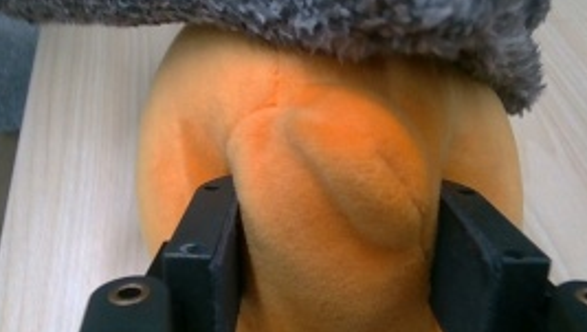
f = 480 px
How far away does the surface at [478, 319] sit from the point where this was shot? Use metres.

Somewhere near 0.072 metres.

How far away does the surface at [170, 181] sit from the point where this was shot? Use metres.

Somewhere near 0.107 metres.

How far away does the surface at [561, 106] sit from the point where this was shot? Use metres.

Somewhere near 0.267 metres.

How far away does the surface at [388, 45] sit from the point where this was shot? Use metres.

Somewhere near 0.086 metres.

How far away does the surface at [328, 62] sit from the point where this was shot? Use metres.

Somewhere near 0.082 metres.

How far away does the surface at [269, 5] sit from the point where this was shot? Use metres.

Somewhere near 0.091 metres.

